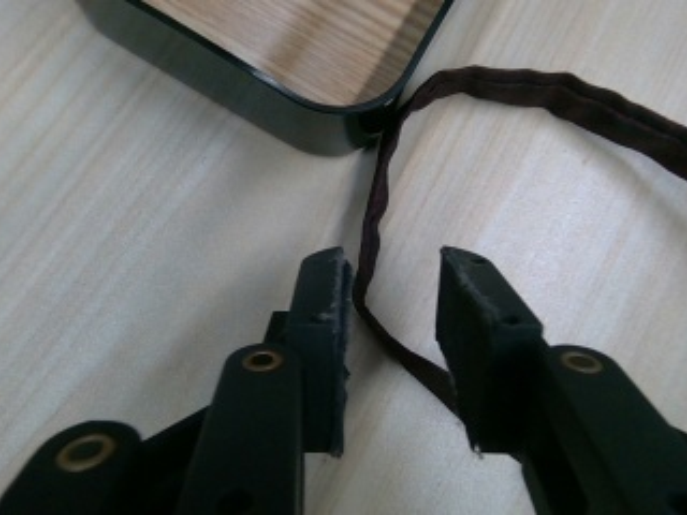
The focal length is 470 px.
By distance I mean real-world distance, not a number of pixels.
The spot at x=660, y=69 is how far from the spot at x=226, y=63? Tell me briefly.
It comes to 13.7 cm.
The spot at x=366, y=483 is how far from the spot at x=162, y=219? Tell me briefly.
It comes to 8.8 cm.
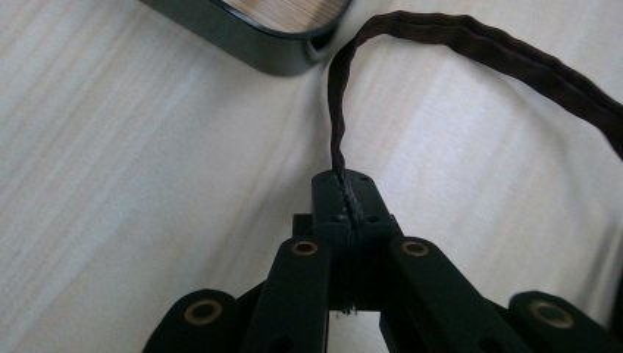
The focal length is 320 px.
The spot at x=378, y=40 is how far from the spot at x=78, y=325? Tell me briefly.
It comes to 14.4 cm.
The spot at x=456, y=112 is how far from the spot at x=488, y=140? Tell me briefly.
It comes to 1.7 cm.
